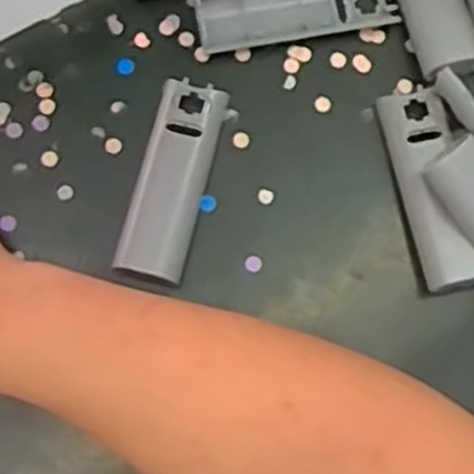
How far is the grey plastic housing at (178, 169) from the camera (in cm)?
41.1
